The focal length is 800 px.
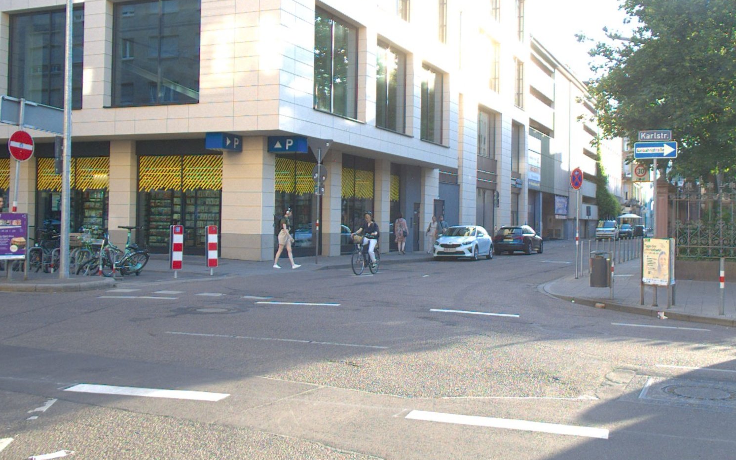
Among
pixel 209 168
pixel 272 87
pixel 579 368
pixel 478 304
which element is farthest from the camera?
pixel 209 168

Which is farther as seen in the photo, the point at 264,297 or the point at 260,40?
the point at 260,40

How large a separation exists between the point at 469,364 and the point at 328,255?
21231mm

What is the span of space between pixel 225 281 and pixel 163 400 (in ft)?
45.6

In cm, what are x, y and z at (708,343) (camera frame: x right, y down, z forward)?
(484, 154, 1128)

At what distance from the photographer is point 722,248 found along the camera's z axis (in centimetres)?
2065

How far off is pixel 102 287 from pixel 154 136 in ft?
33.4

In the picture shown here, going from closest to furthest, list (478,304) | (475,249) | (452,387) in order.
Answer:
(452,387) < (478,304) < (475,249)

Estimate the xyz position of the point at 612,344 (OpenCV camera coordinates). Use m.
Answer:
(3.26, 1.46, 10.62)

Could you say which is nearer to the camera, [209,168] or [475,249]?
[209,168]

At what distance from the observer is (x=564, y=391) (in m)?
7.30

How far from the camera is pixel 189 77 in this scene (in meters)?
52.0

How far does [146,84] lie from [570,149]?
134 ft

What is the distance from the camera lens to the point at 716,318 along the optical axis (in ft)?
46.8

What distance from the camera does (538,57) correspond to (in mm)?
62924

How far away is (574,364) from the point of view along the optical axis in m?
8.77

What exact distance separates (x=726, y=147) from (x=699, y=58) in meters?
2.78

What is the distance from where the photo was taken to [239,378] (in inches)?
302

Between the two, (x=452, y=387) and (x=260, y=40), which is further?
(x=260, y=40)

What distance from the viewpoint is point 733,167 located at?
68.0 feet

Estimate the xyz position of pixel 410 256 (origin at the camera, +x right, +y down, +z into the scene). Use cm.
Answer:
(195, 116, 3635)

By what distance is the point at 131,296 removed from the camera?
15850mm

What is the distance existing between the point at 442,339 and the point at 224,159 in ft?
54.7
